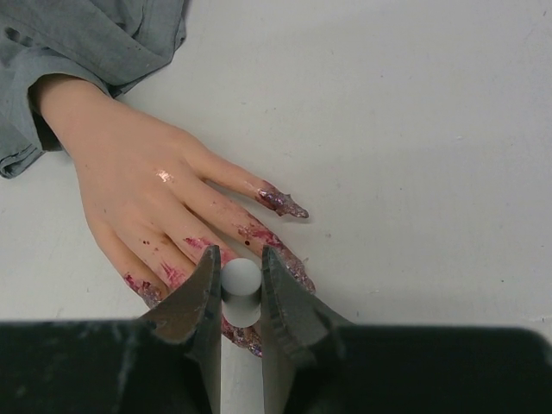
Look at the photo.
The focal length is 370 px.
[request] Quick one: depth of the spot at x=294, y=164?
[reply] I'd estimate 0.217 metres.
[request] the camera and the spot at x=209, y=104 more than 0.5 metres apart? Write 1 for yes and 0 for no.
[reply] 0
[request] How do the spot at x=481, y=238 and the spot at x=384, y=170 compare, which is closer to the camera?
[reply] The spot at x=481, y=238, I think.
[request] Estimate the camera's range to the spot at x=304, y=263.
[reply] That's 0.191 metres.
[request] How far back from the lens is the spot at x=316, y=285?
[reply] Approximately 0.185 metres.
[request] How far into the scene is the spot at x=535, y=35, counting from the camera?
[reply] Looks like 0.202 metres.
[request] Determine the distance from the spot at x=384, y=170 to the spot at x=316, y=285.
[reply] Straight line: 0.069 metres.
